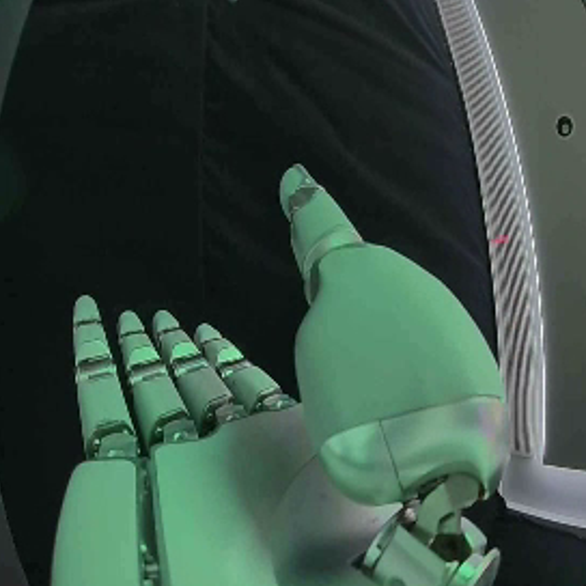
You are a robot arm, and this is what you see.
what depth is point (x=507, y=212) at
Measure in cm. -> Estimated at 101.0 cm.
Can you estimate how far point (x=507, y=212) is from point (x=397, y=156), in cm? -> Best guess: 60.3 cm.
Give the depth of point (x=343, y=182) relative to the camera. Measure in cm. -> I'd say 76.2 cm.
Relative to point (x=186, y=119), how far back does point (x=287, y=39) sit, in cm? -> Estimated 11.2 cm.
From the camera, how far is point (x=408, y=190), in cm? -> It's 87.0 cm away.
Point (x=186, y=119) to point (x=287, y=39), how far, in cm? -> It comes to 36.6 cm.
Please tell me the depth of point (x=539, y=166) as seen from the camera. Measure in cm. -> Close to 89.9 cm.
